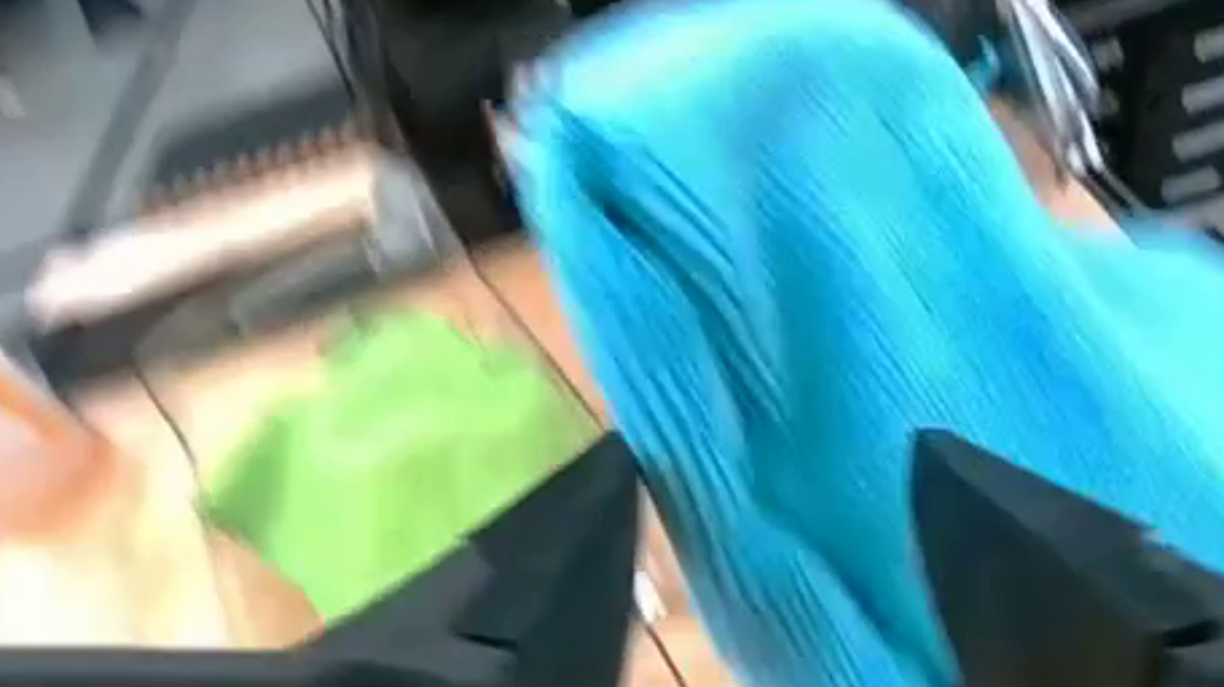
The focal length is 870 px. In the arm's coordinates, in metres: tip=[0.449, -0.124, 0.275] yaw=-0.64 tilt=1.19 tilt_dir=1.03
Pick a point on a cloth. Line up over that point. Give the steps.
Cloth: at (905, 382)
Going straight down, the gripper lands at: (791, 530)
Gap right in the picture ≈ 0.019 m
Gap up in the picture ≈ 0.020 m
Picture right, in the arm's axes = (cos(yaw), sin(yaw)) = (cos(-0.64), sin(-0.64)) = (0.802, -0.597)
Picture up, in the arm's axes = (-sin(yaw), cos(yaw)) = (0.597, 0.802)
Move = gap right · picture right + gap up · picture up = 0.019 · (0.802, -0.597) + 0.020 · (0.597, 0.802) = (0.027, 0.005) m
Goal = tip + move = (0.449, -0.124) + (0.027, 0.005) = (0.476, -0.119) m
Length of the move = √(0.027² + 0.005²) = 0.027 m
Lined up already (within 0.02 m)? 0.027 ≥ 0.02, so no
